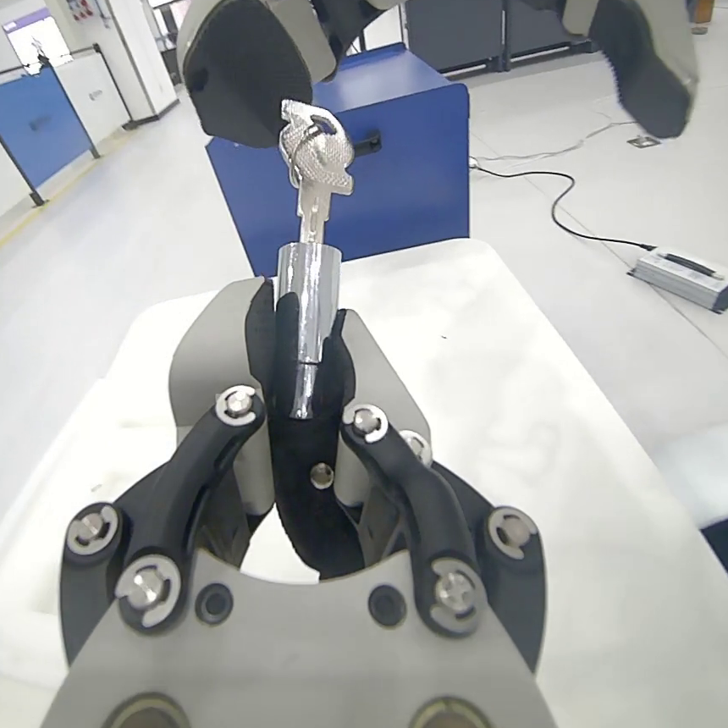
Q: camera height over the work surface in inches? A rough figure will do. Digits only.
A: 14
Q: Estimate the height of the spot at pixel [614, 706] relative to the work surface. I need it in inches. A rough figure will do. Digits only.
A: 0
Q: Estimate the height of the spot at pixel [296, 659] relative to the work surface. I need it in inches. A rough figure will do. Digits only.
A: 11
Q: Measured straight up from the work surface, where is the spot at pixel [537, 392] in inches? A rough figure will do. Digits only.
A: 0
